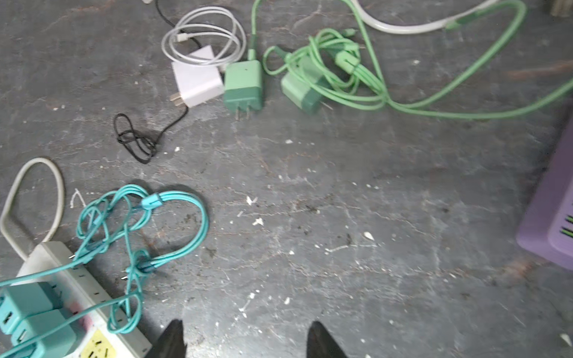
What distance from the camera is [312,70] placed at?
0.888 ft

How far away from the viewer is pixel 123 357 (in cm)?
22.8

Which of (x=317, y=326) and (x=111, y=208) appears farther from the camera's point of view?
(x=111, y=208)

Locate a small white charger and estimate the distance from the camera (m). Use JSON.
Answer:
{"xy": [198, 79], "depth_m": 0.279}

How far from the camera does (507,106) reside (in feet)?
0.905

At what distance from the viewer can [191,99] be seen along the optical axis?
285mm

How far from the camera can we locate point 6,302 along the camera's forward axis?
203 mm

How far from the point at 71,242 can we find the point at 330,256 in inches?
12.78

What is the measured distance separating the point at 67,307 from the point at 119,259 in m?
0.068

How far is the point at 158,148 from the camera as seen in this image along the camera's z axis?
0.299 meters

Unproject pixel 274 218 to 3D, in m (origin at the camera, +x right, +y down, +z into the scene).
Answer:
(-0.015, 0.041, 0.272)

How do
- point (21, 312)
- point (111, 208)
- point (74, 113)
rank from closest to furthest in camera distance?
1. point (21, 312)
2. point (111, 208)
3. point (74, 113)

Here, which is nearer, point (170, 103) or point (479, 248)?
point (479, 248)

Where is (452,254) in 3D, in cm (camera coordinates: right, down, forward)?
(14.8, 6.5, 25.5)

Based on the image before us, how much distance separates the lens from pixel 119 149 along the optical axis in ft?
0.999

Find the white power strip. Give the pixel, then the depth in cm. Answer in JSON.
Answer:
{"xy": [97, 352], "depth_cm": 23.1}

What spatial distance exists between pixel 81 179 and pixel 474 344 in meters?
0.458

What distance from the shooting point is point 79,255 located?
0.255m

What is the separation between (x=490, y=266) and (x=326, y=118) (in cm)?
19.4
